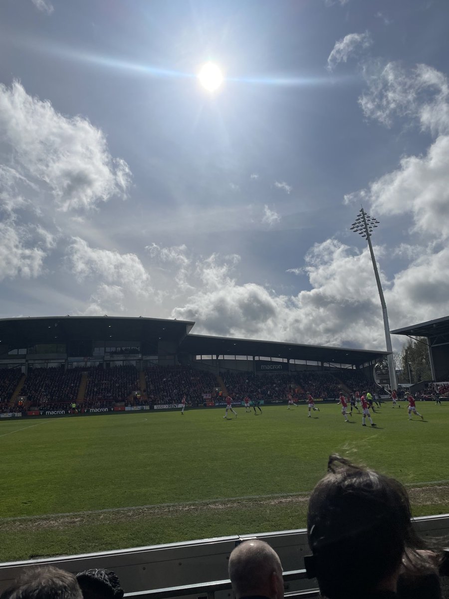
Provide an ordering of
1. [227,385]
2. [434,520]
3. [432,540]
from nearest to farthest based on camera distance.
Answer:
[432,540] → [434,520] → [227,385]

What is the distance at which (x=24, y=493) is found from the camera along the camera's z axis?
28.3ft

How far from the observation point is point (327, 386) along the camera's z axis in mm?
55875

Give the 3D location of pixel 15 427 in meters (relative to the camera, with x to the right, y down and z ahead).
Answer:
(-14.32, 8.78, 27.23)

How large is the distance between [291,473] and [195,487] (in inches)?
96.2

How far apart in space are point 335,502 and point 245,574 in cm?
61

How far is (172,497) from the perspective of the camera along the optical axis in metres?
7.81

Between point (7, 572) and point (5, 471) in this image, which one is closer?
point (7, 572)

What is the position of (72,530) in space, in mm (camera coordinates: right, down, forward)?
(-2403, 3645, 6258)

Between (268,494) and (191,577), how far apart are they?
455cm

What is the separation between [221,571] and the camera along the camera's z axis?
3.52 meters

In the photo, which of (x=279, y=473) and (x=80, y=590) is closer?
(x=80, y=590)

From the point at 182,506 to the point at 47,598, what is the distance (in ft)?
20.7

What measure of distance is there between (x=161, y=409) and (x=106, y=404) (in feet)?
24.4

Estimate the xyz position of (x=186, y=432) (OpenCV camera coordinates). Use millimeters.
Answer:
(-1899, 6590, 19750)

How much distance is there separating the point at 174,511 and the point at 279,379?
52967 mm

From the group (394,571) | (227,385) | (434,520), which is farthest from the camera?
(227,385)

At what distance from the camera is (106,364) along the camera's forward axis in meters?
56.4

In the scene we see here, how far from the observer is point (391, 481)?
1313 mm

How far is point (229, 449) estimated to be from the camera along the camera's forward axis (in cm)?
1351

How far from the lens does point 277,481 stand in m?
8.71

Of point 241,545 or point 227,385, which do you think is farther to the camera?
point 227,385

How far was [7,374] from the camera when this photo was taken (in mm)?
52094
